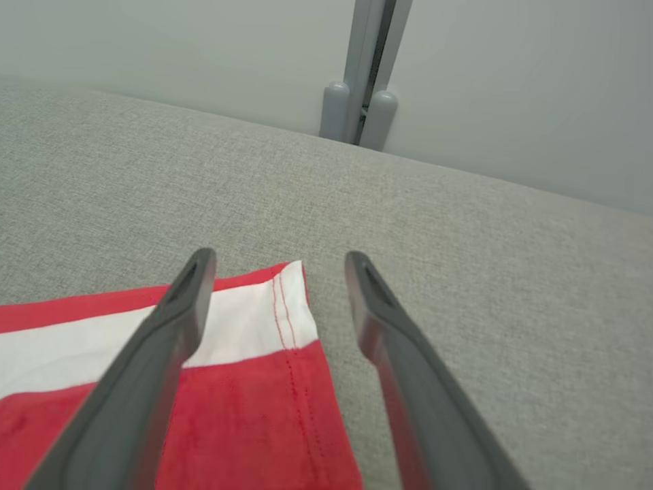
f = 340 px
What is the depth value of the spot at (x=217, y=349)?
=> Approx. 15.7 cm.
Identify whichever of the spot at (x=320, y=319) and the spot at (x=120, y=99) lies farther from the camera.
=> The spot at (x=120, y=99).
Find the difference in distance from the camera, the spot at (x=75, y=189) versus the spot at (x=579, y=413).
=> Approx. 3.9 cm.
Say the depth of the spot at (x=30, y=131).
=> Approx. 23.9 cm.
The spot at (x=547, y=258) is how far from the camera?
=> Approx. 22.3 cm.
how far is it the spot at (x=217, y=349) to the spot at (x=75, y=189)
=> Approx. 15.6 cm.
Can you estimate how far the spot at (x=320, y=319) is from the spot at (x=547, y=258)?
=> Approx. 15.1 cm.
